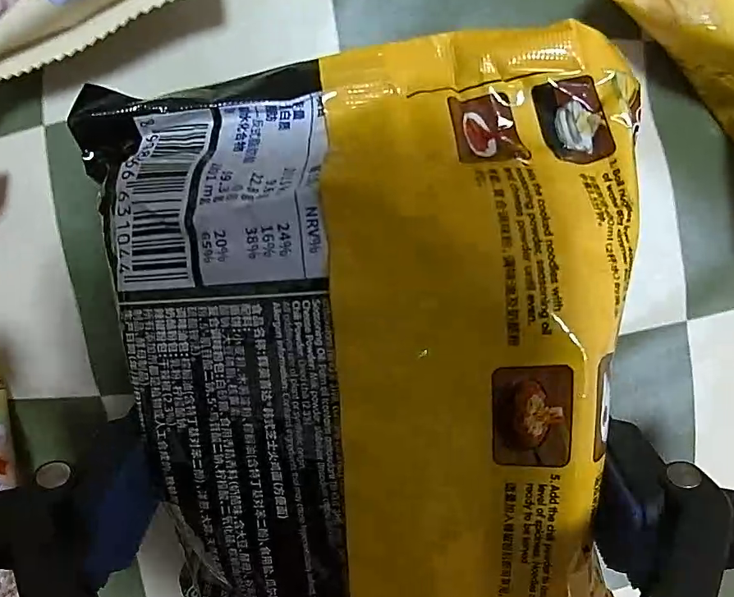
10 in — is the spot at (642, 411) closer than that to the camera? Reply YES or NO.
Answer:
YES
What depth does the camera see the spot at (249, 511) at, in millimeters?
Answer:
The spot at (249, 511) is at a depth of 89 mm.
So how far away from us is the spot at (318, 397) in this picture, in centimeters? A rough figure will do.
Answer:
From the lens, the spot at (318, 397) is about 9 cm away.
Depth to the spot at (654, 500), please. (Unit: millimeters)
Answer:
The camera is separated from the spot at (654, 500) by 71 mm.
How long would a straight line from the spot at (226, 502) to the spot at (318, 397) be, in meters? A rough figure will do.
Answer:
The distance separating the spot at (226, 502) and the spot at (318, 397) is roughly 0.03 m.
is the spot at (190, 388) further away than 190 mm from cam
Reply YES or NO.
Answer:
NO
